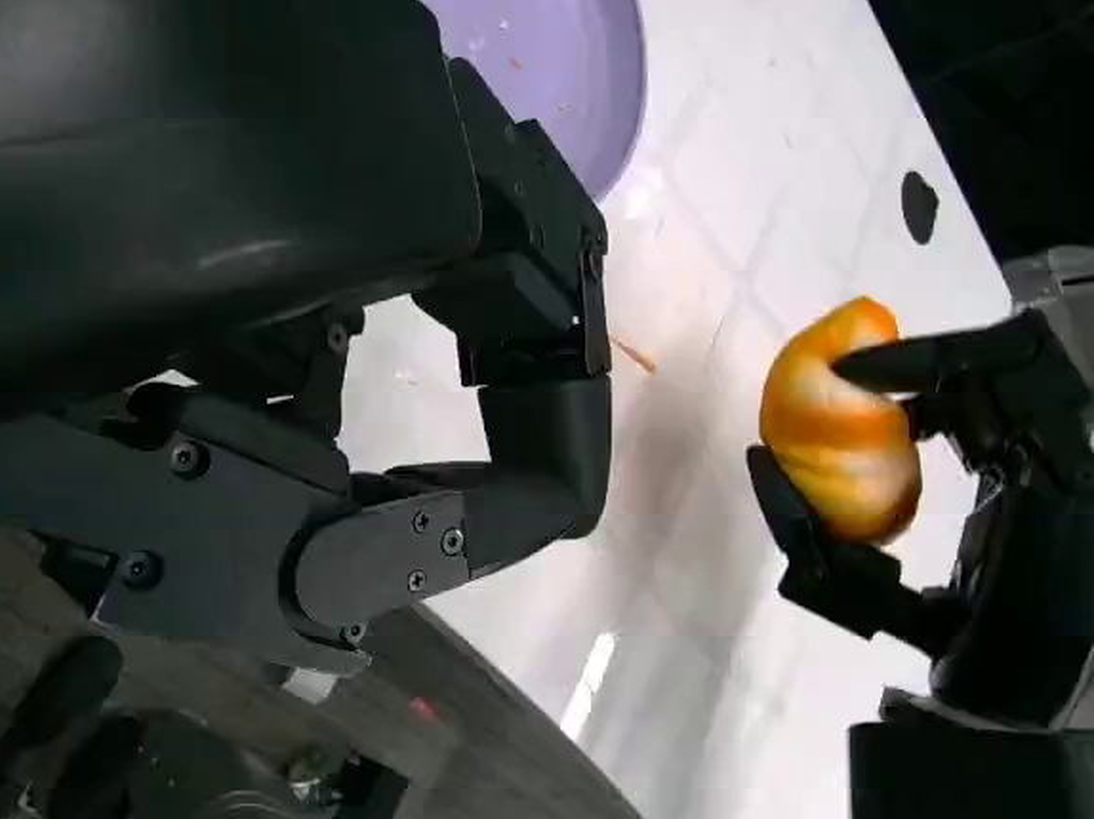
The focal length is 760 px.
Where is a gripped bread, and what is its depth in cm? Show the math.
Position in the image: (837, 444)
Opposite edges: (819, 319), (855, 543)
Apparent size = √((855 - 819)² + (543 - 319)²) = 227 px
True size ≈ 8.4 cm
Distance from the camera = focal length × true size / apparent size = 760 × 8.4 / 227 = 28.1 cm
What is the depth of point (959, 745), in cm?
21.7
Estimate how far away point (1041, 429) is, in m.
0.229
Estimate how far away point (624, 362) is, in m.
0.358
